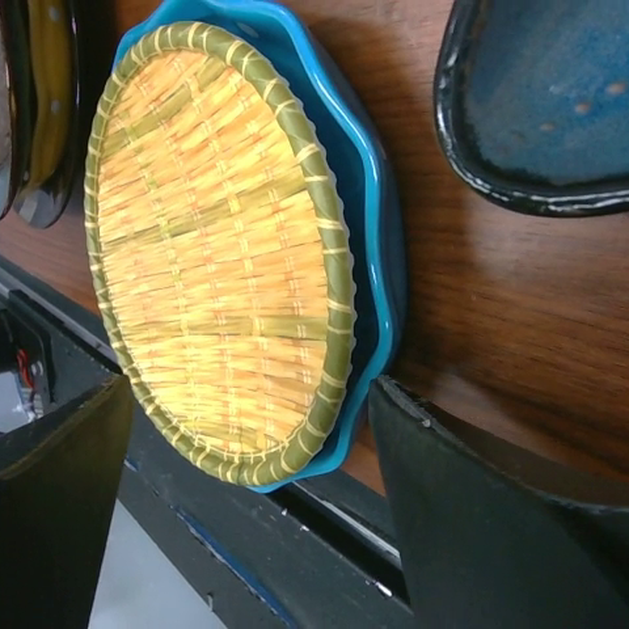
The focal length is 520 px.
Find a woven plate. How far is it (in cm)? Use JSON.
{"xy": [220, 254], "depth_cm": 20.7}
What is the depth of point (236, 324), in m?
0.208
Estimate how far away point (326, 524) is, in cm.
22.8
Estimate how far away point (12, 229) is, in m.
0.506
